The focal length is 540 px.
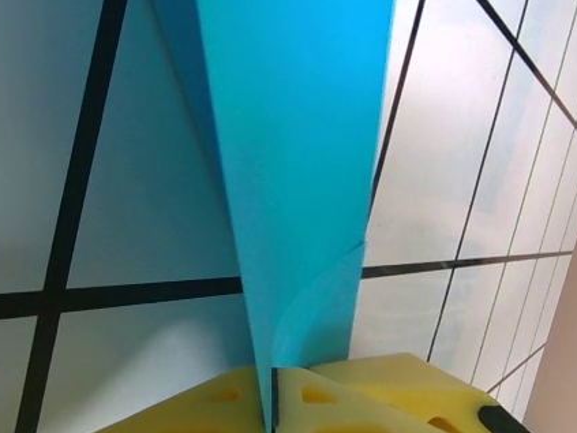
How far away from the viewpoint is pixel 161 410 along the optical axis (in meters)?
0.075

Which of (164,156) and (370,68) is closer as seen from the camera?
(164,156)

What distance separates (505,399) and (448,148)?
0.343 m

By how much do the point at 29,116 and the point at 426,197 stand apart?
0.153 meters

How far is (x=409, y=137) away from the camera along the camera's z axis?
6.84 inches

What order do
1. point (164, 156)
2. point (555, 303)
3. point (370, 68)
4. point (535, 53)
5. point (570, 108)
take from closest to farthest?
1. point (164, 156)
2. point (370, 68)
3. point (535, 53)
4. point (570, 108)
5. point (555, 303)

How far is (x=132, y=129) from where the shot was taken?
0.284ft

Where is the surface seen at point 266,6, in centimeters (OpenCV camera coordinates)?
(-0.4, -3.8, 9.6)

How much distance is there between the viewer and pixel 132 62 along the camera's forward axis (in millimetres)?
83

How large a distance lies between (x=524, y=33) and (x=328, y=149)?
166 mm

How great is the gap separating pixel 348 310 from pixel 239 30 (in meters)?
0.098

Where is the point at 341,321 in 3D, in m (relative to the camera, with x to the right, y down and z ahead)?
(0.016, 0.031, 0.162)

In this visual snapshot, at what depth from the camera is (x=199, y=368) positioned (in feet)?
0.387

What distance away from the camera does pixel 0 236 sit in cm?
7.3

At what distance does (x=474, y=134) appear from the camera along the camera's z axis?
8.81 inches

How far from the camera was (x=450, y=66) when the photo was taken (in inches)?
7.30

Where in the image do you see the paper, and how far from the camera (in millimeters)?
(293, 85), 110 millimeters

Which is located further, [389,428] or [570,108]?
[570,108]
